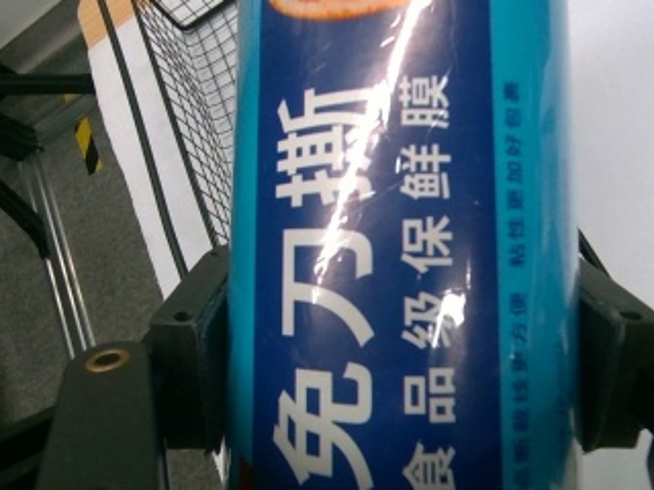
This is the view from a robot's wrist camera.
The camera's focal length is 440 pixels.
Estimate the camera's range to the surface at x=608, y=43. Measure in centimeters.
Approximately 25 centimeters.
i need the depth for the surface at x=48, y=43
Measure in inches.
Approximately 49 inches.
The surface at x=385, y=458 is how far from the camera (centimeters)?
Approximately 5 centimeters.
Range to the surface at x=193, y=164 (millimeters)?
Approximately 245 millimeters.
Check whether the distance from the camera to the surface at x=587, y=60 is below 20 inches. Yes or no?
Yes.
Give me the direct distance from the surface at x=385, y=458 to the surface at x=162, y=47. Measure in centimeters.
Approximately 31 centimeters.
